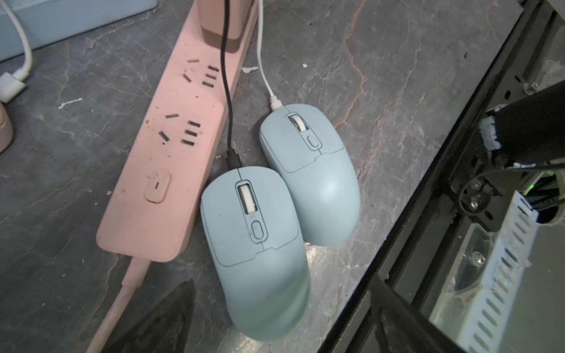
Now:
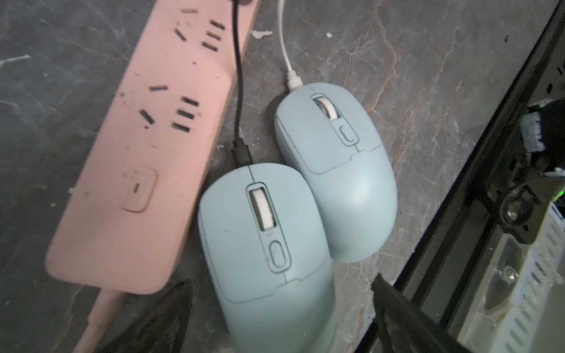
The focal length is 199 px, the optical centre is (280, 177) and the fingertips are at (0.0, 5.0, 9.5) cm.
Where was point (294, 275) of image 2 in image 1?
[270, 245]
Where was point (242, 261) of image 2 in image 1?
[231, 234]
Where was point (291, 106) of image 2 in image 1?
[271, 123]
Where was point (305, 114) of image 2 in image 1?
[281, 129]
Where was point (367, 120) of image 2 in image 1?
[332, 130]
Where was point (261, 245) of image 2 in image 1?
[245, 223]
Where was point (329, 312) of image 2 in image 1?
[302, 279]
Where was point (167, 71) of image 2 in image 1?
[178, 104]
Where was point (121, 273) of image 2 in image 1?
[146, 245]
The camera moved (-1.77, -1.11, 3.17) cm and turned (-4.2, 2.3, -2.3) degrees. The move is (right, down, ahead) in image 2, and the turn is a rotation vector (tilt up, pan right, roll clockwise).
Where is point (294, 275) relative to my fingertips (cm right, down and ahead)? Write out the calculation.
In image 1: (270, 245)
Lens distortion: small
With the camera's turn undone = (270, 245) rotated by (4.2, -2.3, 2.3) degrees = (260, 229)
Disparity in y = 229 − 275 = -46 px
Pixels from centre = 229 − 177 = 52 px
Depth = (focal length × move down − pixels from centre × move ahead) ÷ disparity = (199 × (-1.11) − 52 × 3.17) ÷ (-46) = (-220.89 − 164.84) ÷ (-46) = -385.73 ÷ (-46) = 8.4 cm
Right of the camera ≈ 0.6 cm
Down from the camera ≈ 3.9 cm
From the fingertips = (right, down, depth) − fingertips = (0.6, 3.9, 8.4) − (0.0, 5.0, 9.5) = (0.6, -1.1, -1.1) cm
Is that point where the fingertips would close? maybe
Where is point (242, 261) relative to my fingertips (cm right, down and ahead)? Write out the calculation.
In image 1: (231, 234)
Lens distortion: small
With the camera's turn undone = (231, 234) rotated by (4.2, -2.3, 2.3) degrees = (221, 217)
Disparity in y = 217 − 261 = -44 px
Pixels from centre = 217 − 177 = 40 px
Depth = (focal length × move down − pixels from centre × move ahead) ÷ disparity = (199 × (-1.11) − 40 × 3.17) ÷ (-44) = (-220.89 − 126.8) ÷ (-44) = -347.69 ÷ (-44) = 7.9 cm
Right of the camera ≈ -1.5 cm
Down from the camera ≈ 3.1 cm
From the fingertips = (right, down, depth) − fingertips = (-1.5, 3.1, 7.9) − (0.0, 5.0, 9.5) = (-1.5, -1.9, -1.6) cm
Is that point where the fingertips would close? no
